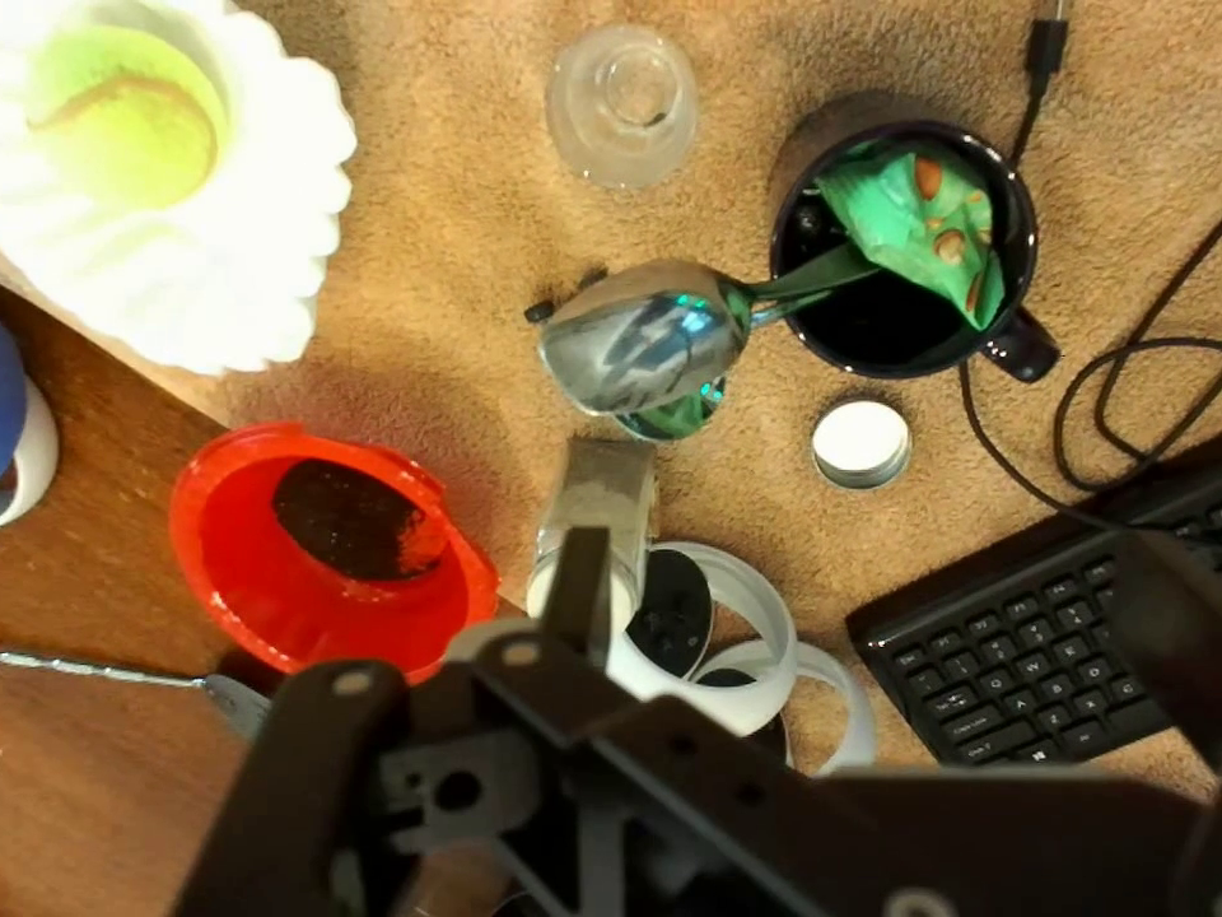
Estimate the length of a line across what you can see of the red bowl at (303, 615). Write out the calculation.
Real size ~ 14.6 cm
Opposite edges: (172, 538), (492, 564)
Apparent size = sqrt((492 - 172)**2 + (564 - 538)**2) = 321 px
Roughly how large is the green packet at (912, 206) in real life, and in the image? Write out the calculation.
Real size ~ 6.2 cm
Opposite edges: (842, 160), (997, 262)
Apparent size = sqrt((997 - 842)**2 + (262 - 160)**2) = 186 px
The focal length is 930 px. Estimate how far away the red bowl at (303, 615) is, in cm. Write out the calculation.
Depth = focal length * real size / apparent size = 930 * 14.6 / 321 = 42.3 cm
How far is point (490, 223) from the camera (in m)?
0.384
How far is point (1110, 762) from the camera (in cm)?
49.0
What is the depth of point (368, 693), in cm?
10.4
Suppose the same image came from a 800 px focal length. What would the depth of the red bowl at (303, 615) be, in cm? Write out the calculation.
Depth = focal length * real size / apparent size = 800 * 14.6 / 321 = 36.4 cm
